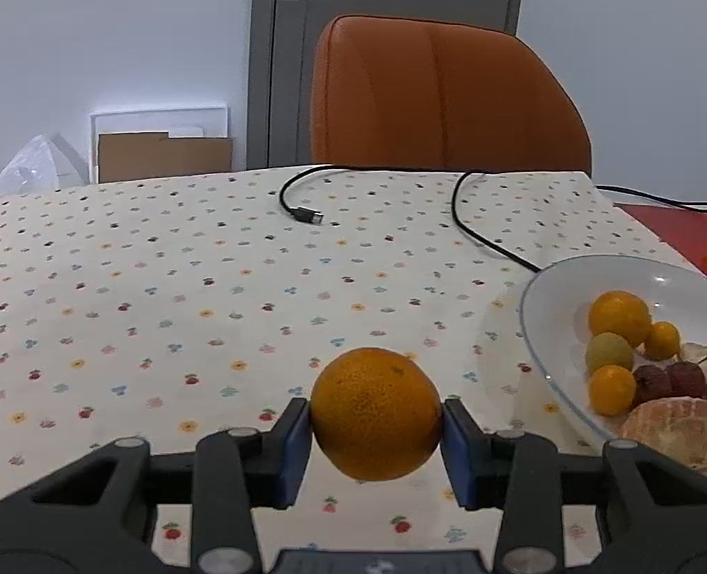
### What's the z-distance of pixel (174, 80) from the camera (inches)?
58.6 inches

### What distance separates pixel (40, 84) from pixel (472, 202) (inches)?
61.7 inches

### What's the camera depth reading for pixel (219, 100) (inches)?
61.4 inches

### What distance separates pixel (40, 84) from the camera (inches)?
54.1 inches

